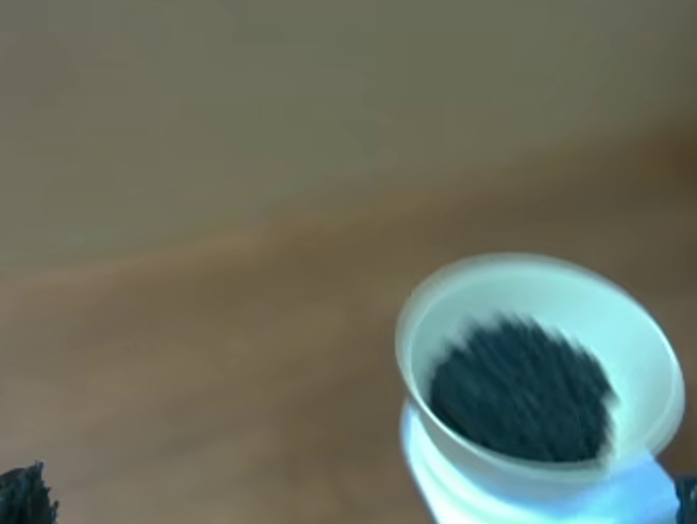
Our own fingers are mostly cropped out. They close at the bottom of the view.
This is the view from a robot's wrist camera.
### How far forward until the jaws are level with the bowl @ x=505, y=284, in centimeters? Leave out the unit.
35.0

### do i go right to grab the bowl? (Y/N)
Y

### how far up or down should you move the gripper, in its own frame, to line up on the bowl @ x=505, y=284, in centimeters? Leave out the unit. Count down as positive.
14.3

